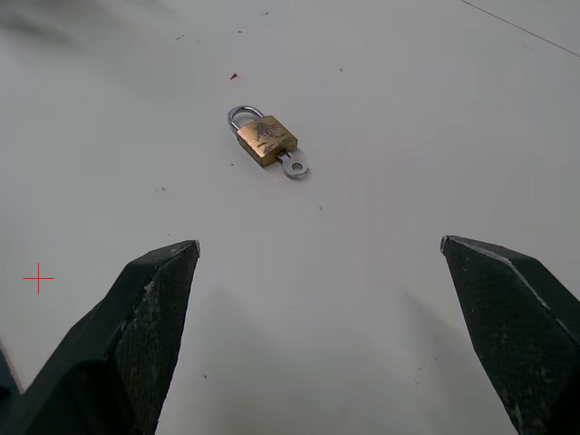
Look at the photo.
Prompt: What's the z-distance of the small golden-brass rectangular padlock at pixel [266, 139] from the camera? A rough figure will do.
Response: 17 cm

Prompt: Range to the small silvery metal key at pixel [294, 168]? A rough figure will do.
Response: 17 cm

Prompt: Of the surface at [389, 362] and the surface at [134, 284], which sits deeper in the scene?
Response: the surface at [389, 362]

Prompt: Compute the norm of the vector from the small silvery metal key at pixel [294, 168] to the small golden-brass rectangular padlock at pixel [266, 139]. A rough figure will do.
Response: 2 cm

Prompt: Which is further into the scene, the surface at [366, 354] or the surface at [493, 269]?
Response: the surface at [366, 354]

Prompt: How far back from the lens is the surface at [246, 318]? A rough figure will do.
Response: 12 cm

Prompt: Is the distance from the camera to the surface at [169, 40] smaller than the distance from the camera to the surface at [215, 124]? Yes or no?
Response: no

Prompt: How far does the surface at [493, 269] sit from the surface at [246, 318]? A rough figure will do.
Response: 7 cm

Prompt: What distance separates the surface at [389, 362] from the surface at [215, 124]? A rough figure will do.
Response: 14 cm

